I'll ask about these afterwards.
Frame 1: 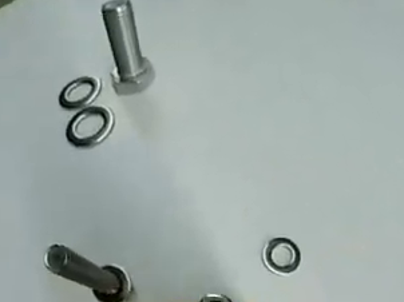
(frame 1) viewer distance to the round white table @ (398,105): 19.5cm
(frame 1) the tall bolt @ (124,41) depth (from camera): 17.2cm
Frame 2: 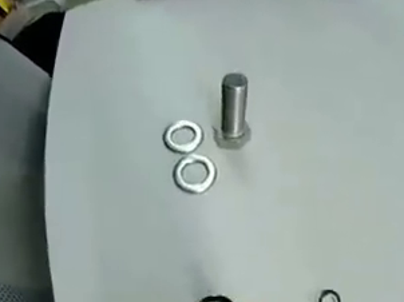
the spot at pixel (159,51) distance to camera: 34.4cm
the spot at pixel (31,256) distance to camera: 21.2cm
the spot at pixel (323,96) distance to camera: 28.5cm
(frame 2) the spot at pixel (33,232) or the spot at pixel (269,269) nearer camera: the spot at pixel (269,269)
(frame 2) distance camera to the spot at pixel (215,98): 28.8cm
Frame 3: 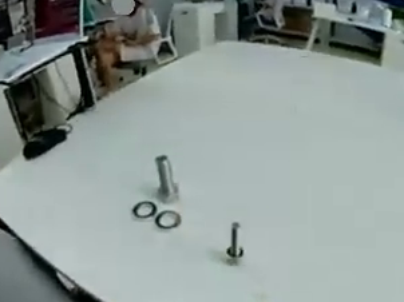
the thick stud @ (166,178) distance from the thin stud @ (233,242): 14.1cm
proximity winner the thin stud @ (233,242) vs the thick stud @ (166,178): the thin stud
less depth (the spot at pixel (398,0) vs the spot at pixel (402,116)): the spot at pixel (402,116)
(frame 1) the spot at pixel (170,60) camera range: 22.3cm
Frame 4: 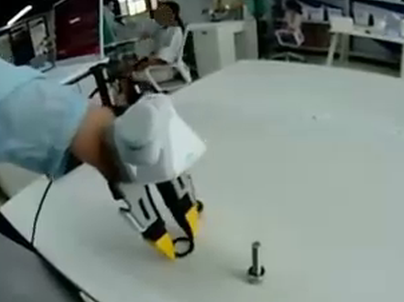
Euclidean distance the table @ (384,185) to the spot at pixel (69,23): 101.4cm
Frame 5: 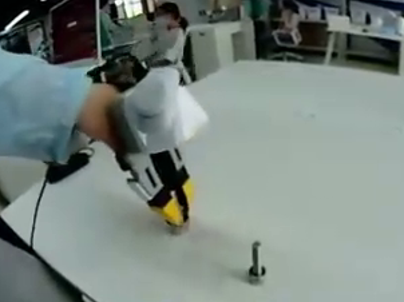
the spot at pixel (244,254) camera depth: 33.2cm
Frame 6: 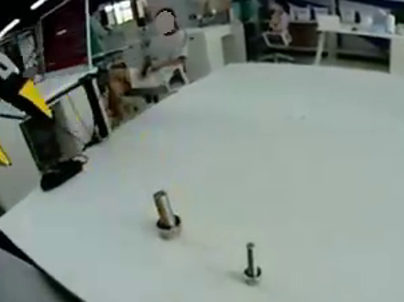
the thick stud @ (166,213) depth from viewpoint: 37.8cm
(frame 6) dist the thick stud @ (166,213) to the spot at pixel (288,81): 74.9cm
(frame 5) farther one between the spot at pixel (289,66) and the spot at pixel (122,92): the spot at pixel (289,66)
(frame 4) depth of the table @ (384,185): 40.3cm
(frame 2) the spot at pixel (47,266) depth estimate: 21.5cm
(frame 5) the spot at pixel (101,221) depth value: 43.2cm
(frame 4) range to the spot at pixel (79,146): 26.9cm
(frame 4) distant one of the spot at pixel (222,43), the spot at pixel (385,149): the spot at pixel (222,43)
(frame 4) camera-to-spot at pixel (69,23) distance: 84.3cm
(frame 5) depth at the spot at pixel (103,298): 29.8cm
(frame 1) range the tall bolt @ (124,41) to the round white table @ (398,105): 21.5cm
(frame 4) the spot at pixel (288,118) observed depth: 67.3cm
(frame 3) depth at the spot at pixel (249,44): 122.9cm
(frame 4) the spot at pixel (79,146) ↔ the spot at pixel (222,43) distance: 387.9cm
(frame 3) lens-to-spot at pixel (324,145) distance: 49.7cm
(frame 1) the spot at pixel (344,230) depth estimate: 13.7cm
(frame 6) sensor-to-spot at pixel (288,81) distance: 95.2cm
